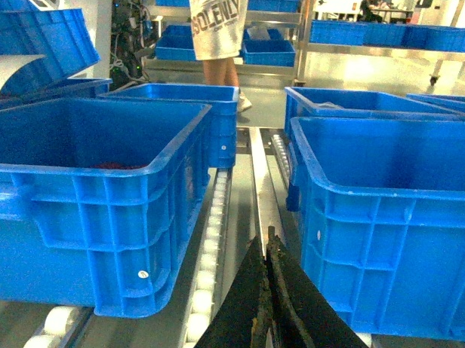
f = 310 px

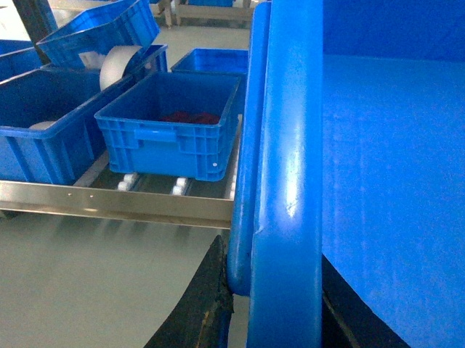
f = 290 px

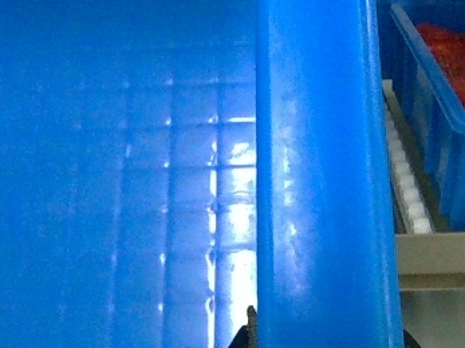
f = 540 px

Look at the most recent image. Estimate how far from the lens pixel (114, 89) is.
Approximately 27.0 centimeters.

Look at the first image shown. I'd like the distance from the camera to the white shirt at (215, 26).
Approximately 137.3 centimeters.

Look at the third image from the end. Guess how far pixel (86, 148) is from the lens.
Approximately 70.9 centimeters.

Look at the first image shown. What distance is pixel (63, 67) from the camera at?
Approximately 82.7 centimeters.

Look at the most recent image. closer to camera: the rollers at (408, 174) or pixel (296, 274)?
Pixel (296, 274).

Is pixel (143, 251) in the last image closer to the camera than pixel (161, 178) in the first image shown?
Yep.

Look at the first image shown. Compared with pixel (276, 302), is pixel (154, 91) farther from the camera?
Yep.

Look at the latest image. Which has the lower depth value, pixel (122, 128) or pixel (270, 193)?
Pixel (270, 193).

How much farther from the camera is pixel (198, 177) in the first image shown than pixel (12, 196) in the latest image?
30.2 centimeters.

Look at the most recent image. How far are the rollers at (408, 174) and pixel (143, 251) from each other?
Approximately 64.8 centimeters.

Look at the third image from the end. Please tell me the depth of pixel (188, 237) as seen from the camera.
Approximately 45.0 centimeters.

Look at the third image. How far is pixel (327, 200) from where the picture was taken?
Approximately 7.3 centimeters.

